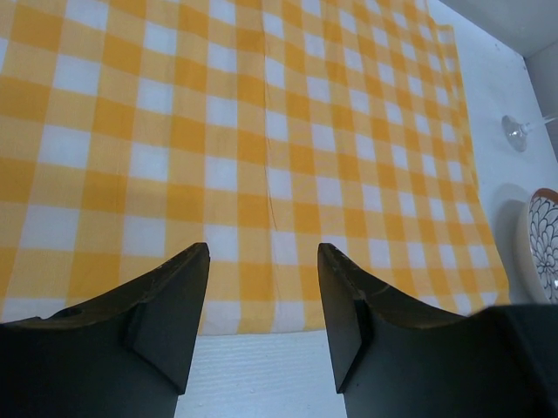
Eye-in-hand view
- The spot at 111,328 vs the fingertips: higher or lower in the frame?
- lower
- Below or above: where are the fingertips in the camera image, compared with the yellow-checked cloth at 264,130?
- below
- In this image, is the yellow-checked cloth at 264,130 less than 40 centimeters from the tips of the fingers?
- yes
